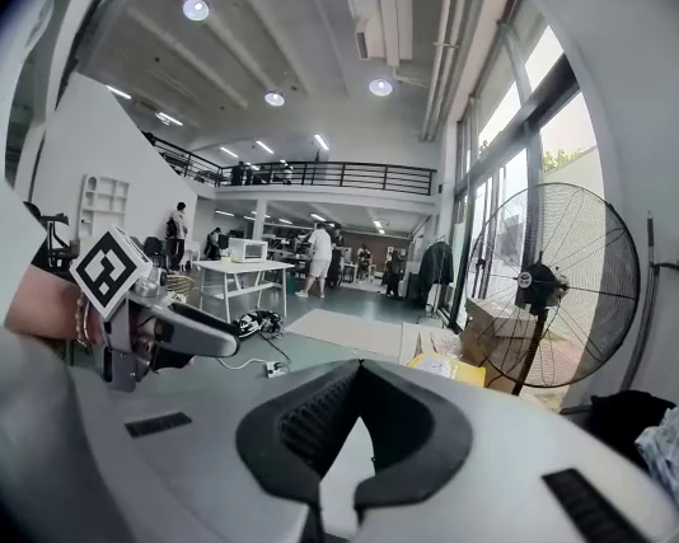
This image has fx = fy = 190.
Seen from the camera, the spot at (296,213) lies at a depth of 6.72 metres.
The spot at (210,123) is at a depth of 5.15 metres.
The spot at (333,137) is at a depth of 5.44 metres.
In camera coordinates, the spot at (390,151) has a depth of 5.27 metres.
Between the spot at (401,93) and the spot at (492,235), the more distant from the lens is the spot at (401,93).
Seen from the camera, the spot at (505,197) lies at a depth of 1.75 metres.
